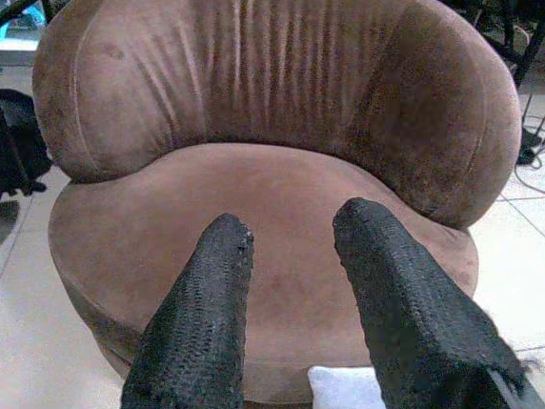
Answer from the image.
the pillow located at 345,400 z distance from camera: 0.51 m
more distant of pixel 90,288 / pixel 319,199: pixel 319,199
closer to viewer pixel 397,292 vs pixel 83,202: pixel 397,292
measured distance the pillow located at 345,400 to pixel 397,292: 0.52 m
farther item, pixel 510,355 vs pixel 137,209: pixel 137,209
